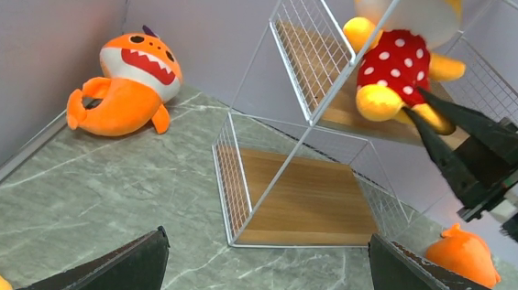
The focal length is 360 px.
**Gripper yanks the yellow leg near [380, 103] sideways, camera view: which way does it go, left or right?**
left

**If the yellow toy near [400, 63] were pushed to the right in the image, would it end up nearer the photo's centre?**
no

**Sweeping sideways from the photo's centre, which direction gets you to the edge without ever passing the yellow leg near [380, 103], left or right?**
left

